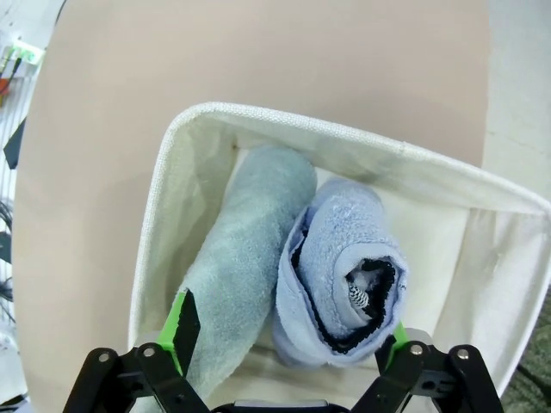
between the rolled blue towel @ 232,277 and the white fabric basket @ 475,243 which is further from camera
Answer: white fabric basket
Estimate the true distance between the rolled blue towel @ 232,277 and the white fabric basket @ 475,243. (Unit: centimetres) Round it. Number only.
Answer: 23
